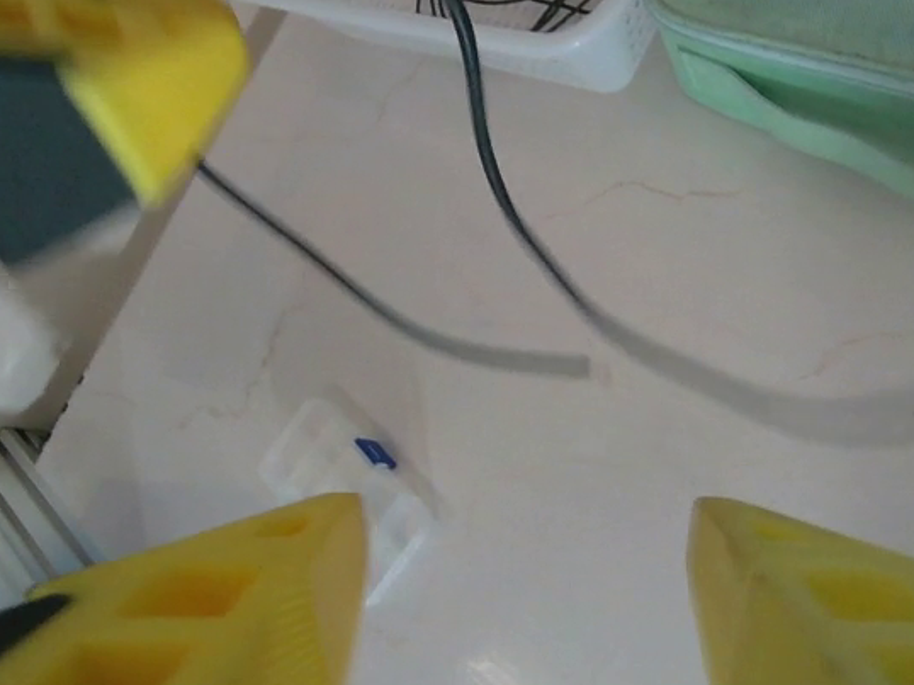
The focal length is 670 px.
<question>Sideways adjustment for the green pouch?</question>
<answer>5.7 inches to the right</answer>
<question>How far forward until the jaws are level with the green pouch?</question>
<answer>about 9.0 inches</answer>
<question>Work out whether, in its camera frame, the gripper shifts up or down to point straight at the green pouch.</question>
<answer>up</answer>
